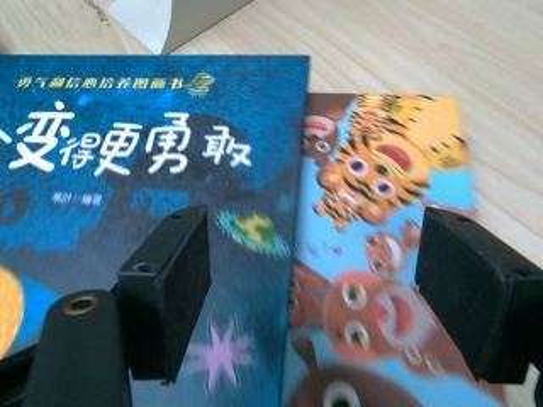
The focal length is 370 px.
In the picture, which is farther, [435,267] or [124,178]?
[124,178]

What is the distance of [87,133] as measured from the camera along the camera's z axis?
0.172 meters

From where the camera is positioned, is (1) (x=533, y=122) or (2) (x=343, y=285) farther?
(1) (x=533, y=122)

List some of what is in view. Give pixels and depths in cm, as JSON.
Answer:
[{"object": "tiger-cover book", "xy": [389, 223], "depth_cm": 14.8}]

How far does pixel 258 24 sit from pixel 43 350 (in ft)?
0.835

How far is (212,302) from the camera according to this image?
13.1cm

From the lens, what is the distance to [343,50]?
23.8cm

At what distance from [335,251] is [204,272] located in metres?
0.067

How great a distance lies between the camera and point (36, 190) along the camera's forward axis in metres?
0.159

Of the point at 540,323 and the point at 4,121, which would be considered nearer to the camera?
the point at 540,323

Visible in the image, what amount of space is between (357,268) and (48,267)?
118mm

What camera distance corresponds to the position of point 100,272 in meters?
0.139

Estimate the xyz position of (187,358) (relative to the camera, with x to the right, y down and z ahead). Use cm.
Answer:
(-2.8, 5.2, 12.2)

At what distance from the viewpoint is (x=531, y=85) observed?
0.683 ft

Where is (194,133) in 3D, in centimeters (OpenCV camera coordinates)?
(-3.5, -3.2, 16.7)

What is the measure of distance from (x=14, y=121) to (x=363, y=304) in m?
0.182

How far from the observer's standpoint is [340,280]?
138 mm

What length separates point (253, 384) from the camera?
0.385 ft
